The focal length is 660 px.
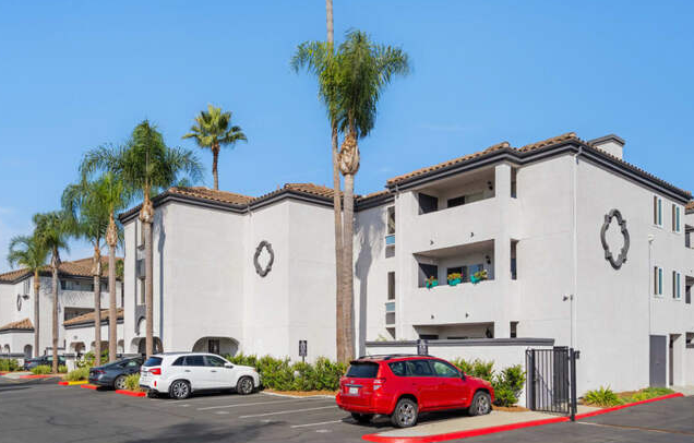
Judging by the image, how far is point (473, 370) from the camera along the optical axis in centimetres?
2002

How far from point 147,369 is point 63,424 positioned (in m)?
6.05

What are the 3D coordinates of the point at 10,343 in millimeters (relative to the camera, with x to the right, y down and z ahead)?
(-30182, 10907, 59284)

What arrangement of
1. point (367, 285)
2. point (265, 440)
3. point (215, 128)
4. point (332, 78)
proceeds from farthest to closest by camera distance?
point (215, 128) > point (367, 285) > point (332, 78) > point (265, 440)

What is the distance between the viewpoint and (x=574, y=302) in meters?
22.1

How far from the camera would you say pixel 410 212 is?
91.1 ft

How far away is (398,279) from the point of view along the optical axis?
27.8m

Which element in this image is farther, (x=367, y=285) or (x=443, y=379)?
(x=367, y=285)

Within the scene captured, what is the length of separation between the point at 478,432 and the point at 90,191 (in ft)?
87.8

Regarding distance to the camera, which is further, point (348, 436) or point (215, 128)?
point (215, 128)

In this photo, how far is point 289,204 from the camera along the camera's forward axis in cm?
2990

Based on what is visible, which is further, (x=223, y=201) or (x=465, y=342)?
(x=223, y=201)

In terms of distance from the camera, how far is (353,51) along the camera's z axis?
25.0 meters

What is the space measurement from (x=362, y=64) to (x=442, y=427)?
14.2 meters

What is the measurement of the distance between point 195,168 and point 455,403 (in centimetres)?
1956

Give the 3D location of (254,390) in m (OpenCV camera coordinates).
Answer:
(-3.66, 6.70, 26.22)

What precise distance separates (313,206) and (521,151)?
10.4 meters

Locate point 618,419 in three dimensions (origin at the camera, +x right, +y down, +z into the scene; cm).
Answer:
(742, 542, 1804)

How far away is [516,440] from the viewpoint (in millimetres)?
14394

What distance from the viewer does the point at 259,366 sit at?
2763cm

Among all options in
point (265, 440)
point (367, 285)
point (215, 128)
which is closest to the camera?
point (265, 440)

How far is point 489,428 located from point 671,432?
4.39m

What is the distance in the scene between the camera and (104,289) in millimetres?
61649
